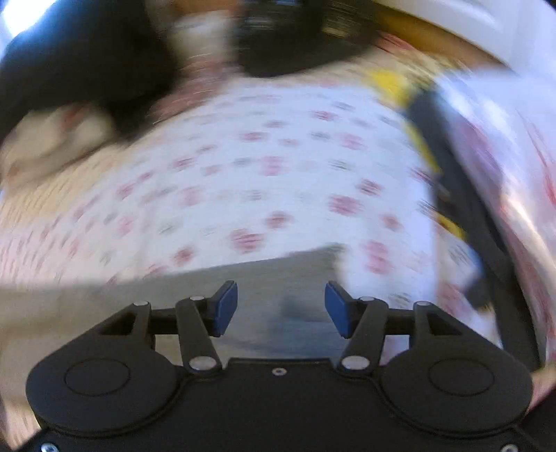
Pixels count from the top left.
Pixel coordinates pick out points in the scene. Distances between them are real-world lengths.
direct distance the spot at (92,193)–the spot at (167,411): 442 mm.
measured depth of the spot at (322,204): 271 mm.
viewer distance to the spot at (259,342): 208 mm.
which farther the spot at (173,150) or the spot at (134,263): The spot at (173,150).
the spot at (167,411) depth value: 42 mm.
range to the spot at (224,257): 256 mm.
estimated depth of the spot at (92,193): 353 mm.
